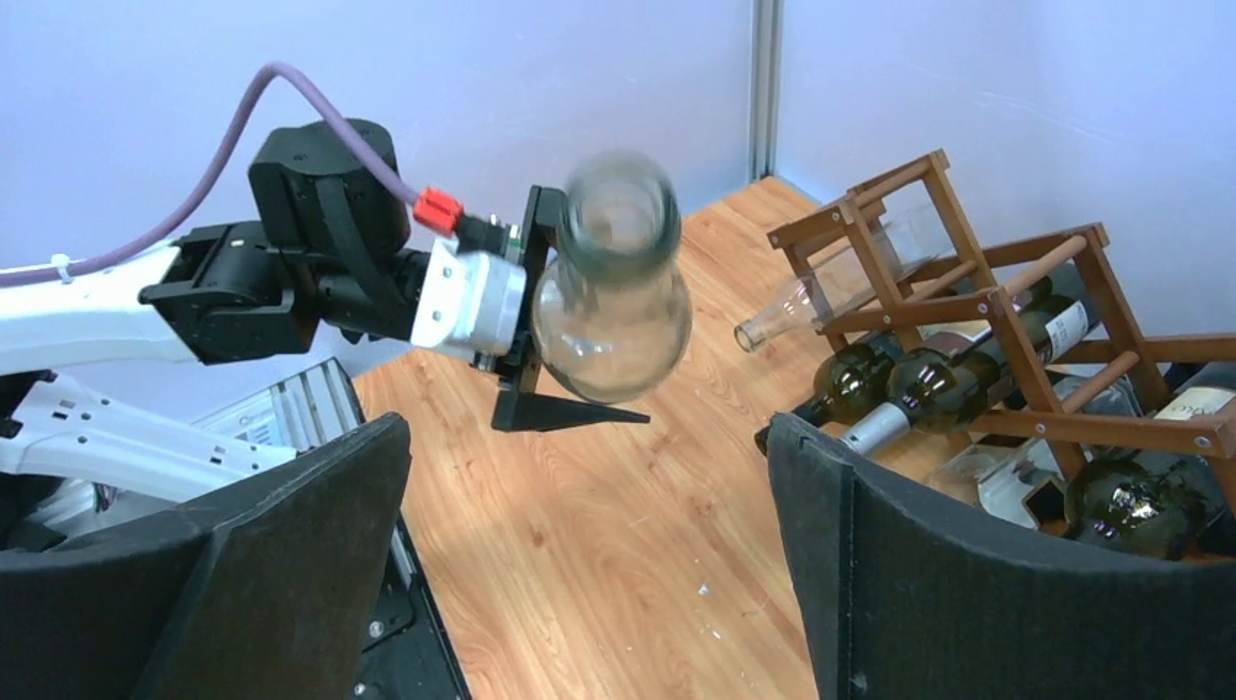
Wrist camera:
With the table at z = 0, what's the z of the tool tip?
~0.472 m
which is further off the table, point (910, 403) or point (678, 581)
point (910, 403)
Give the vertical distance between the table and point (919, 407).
~0.165 m
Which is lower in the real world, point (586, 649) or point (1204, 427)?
point (586, 649)
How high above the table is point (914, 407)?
~0.165 m
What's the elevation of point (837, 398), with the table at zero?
~0.094 m
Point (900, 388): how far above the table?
~0.167 m
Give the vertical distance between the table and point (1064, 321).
~0.180 m
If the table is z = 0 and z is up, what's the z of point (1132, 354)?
~0.165 m
